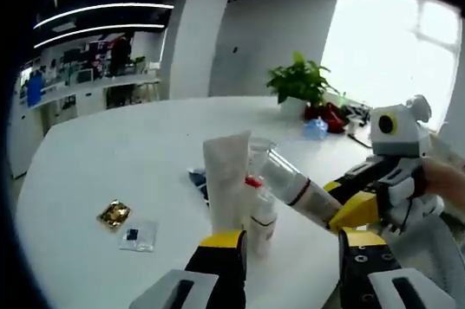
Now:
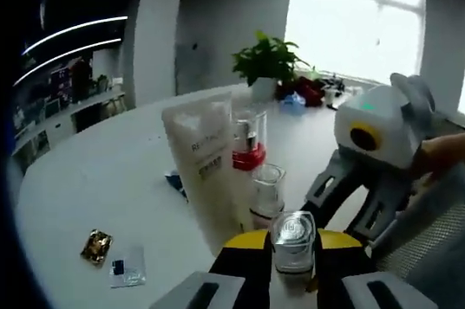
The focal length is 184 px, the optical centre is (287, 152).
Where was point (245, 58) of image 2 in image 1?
[280, 75]
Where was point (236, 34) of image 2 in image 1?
[276, 46]
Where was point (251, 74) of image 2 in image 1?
[282, 92]
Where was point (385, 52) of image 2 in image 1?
[416, 88]
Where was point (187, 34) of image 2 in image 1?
[230, 36]
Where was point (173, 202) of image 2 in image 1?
[191, 196]
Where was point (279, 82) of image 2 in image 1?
[308, 104]
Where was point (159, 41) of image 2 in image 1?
[201, 38]
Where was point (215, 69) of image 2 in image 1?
[251, 76]
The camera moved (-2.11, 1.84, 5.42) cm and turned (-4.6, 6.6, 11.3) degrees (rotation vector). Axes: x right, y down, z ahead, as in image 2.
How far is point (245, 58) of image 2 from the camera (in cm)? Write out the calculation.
In image 1: (280, 75)
Lens distortion: too large to triangulate
Depth: about 85.5 cm
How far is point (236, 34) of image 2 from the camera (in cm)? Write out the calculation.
In image 1: (276, 46)
Lens distortion: too large to triangulate
Depth: about 221.5 cm
